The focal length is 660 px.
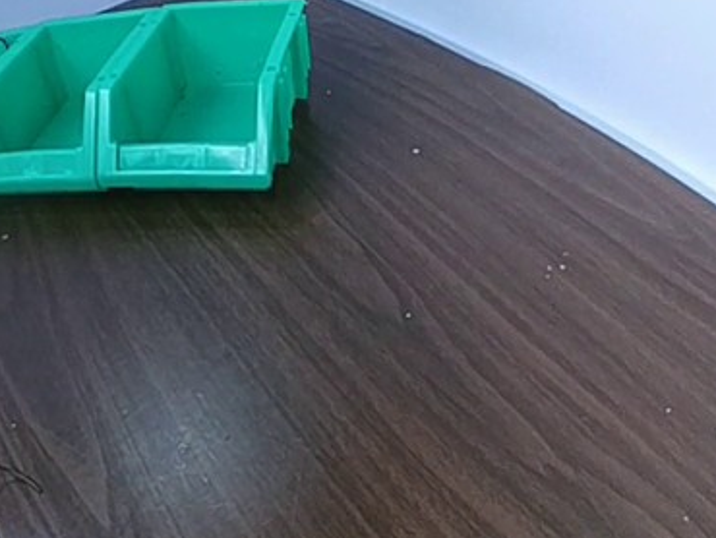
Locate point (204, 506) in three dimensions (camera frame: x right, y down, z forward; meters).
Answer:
(-0.071, 0.109, 0.284)

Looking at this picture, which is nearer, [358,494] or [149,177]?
[358,494]

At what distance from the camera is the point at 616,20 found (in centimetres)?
45.6

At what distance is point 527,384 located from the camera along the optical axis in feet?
1.07

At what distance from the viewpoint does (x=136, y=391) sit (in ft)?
1.08

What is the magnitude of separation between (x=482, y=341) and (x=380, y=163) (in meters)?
0.17

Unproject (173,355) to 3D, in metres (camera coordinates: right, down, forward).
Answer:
(-0.101, 0.047, 0.348)

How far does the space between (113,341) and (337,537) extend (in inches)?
6.89

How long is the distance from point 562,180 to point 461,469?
0.23 m

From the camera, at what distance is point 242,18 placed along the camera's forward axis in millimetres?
499

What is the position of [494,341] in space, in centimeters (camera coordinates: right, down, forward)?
(7.3, 3.8, 34.5)

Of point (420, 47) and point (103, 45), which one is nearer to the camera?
point (103, 45)

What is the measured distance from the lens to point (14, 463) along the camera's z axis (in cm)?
30.0

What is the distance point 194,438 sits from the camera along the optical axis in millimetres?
309

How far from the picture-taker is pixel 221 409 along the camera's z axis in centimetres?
32.1

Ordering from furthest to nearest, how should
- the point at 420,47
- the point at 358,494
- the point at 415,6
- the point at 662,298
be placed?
the point at 415,6
the point at 420,47
the point at 662,298
the point at 358,494

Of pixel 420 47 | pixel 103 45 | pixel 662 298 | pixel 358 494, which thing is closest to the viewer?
pixel 358 494

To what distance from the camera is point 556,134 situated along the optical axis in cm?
48.1

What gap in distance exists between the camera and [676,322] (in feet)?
1.14

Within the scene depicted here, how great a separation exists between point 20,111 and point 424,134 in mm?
326

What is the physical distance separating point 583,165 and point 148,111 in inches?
12.63

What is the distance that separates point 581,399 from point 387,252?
14.5 cm

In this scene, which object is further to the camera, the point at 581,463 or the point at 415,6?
the point at 415,6
